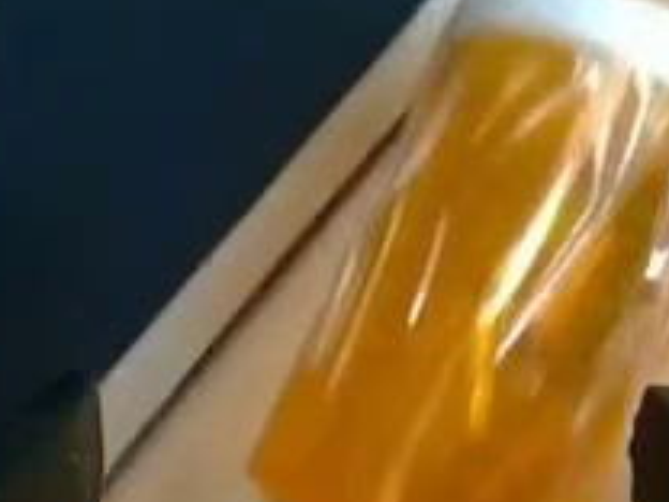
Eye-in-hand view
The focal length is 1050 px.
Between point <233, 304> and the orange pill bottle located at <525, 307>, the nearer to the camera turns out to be the orange pill bottle located at <525, 307>.
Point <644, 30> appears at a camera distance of 119 millimeters.
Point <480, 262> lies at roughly 119 millimeters from the camera.
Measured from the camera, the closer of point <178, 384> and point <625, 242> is point <625, 242>.
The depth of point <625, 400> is 125 millimeters.
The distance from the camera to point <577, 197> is 118 millimeters.
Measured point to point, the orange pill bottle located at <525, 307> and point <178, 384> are 70 millimeters apart.
